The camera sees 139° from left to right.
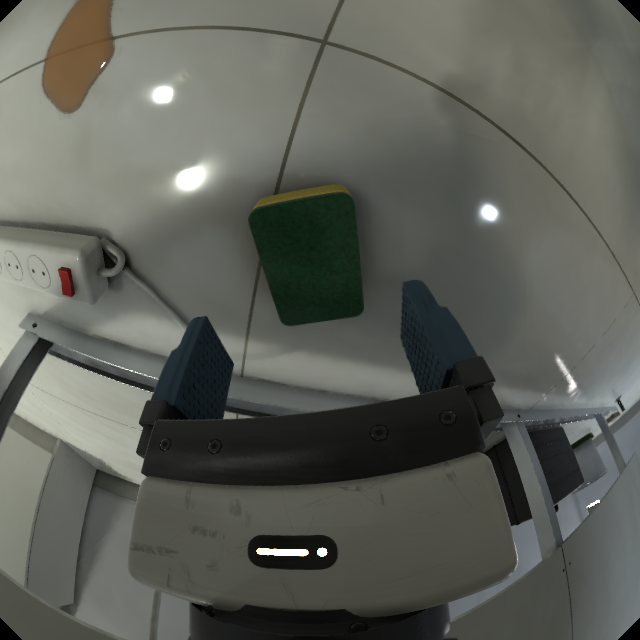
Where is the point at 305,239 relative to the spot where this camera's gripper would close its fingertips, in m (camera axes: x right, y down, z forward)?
(-0.003, -0.053, 0.026)

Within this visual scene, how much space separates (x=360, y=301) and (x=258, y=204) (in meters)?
0.098

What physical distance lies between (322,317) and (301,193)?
9.1 cm

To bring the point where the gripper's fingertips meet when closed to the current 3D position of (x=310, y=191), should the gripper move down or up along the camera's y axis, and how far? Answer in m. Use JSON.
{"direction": "up", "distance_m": 0.085}

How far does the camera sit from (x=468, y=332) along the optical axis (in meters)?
0.263

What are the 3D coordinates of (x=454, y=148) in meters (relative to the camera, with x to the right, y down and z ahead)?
(0.095, -0.121, 0.142)

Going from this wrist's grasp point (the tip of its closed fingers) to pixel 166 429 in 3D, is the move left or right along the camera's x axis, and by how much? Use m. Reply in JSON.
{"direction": "left", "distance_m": 0.041}

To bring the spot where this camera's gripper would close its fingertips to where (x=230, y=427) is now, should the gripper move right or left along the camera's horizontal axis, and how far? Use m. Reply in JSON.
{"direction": "left", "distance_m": 0.019}

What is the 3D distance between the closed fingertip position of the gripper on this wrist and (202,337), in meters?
0.052

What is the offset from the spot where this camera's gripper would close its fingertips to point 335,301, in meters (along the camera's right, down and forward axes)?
(0.017, -0.017, 0.058)

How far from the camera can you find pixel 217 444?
0.062m

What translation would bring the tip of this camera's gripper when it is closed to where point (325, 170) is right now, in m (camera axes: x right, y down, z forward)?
(0.010, -0.104, 0.025)

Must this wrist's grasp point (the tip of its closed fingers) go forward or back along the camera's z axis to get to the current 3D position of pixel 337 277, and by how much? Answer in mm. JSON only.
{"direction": "forward", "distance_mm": 45}

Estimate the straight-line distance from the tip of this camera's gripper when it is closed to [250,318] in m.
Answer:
0.123

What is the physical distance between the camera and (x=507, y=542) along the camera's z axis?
0.098 ft

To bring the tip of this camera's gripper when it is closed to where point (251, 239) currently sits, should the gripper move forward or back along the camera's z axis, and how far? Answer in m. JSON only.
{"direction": "forward", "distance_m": 0.056}

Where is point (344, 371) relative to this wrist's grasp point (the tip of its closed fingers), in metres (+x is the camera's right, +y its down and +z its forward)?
(0.034, 0.055, 0.164)

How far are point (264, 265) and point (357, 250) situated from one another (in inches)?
2.40

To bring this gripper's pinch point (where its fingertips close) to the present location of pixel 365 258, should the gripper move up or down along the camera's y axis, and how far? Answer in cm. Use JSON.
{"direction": "up", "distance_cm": 5.2}

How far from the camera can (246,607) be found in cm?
2.9
